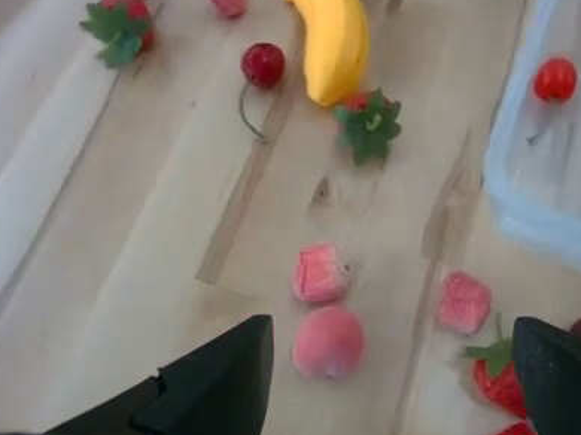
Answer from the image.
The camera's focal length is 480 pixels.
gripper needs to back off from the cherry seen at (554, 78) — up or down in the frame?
down

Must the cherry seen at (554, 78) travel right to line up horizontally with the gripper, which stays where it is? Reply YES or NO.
NO

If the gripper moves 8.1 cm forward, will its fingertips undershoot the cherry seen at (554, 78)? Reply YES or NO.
YES

